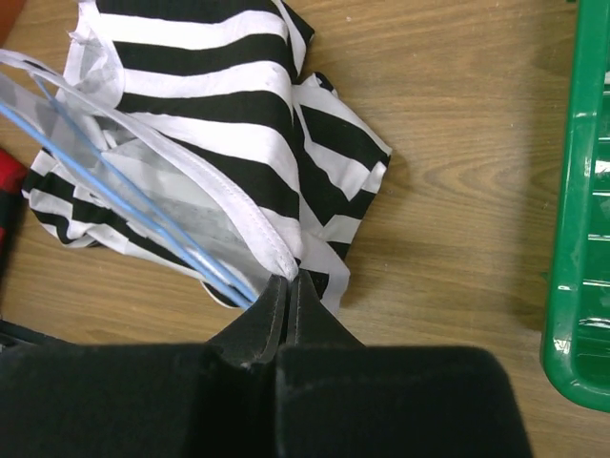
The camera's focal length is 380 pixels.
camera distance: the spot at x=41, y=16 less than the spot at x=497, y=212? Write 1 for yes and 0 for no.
0
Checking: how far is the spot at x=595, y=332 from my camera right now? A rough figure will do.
206 mm
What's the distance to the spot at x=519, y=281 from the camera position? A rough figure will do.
222 mm
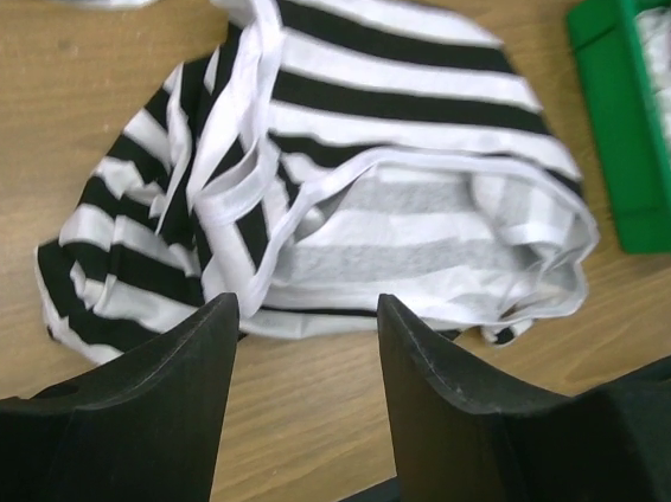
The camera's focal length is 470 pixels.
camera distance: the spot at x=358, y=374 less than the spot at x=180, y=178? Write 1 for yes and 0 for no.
0
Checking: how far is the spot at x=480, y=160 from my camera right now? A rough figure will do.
282 mm
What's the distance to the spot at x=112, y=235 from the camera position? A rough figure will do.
232 mm
